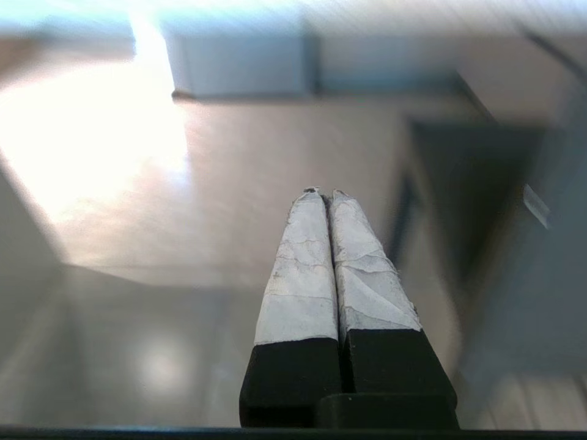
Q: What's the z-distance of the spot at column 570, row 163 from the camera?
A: Around 23.1 centimeters.
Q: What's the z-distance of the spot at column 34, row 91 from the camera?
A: Around 227.3 centimeters.
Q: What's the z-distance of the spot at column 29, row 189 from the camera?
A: Around 154.7 centimeters.
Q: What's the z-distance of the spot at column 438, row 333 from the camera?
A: Around 103.3 centimeters.
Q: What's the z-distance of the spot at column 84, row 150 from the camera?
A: Around 178.2 centimeters.
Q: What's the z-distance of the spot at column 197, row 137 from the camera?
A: Around 186.2 centimeters.
